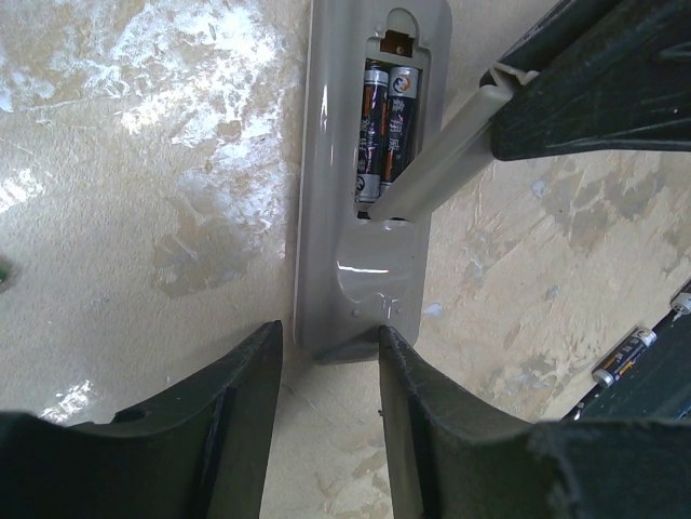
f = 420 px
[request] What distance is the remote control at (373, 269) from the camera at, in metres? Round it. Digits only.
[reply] 0.15
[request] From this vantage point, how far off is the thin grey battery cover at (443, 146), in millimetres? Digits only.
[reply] 112
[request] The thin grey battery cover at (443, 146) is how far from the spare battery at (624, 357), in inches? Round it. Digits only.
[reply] 8
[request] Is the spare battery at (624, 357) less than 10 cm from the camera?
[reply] no
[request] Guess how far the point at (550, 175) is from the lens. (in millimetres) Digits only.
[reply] 196
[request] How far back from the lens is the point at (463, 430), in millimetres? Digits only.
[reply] 64
